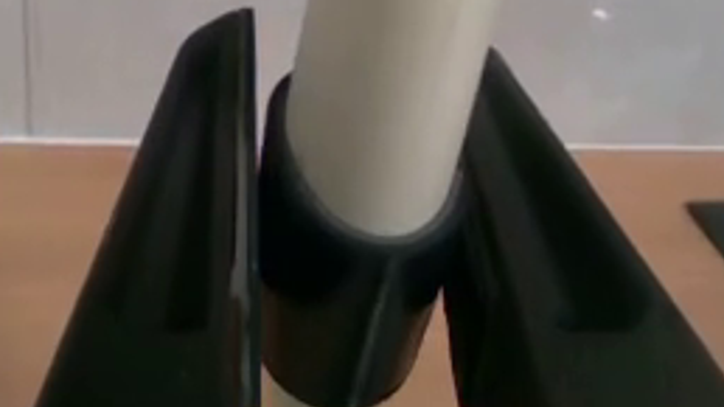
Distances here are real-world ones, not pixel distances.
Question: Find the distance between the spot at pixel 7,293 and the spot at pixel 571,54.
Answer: Approximately 47.1 centimetres.

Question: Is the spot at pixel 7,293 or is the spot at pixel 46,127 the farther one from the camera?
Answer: The spot at pixel 46,127.

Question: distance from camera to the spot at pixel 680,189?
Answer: Approximately 76.9 centimetres.

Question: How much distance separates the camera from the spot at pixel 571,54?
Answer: Approximately 75.0 centimetres.

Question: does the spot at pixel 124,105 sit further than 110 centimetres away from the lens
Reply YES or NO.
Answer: NO.

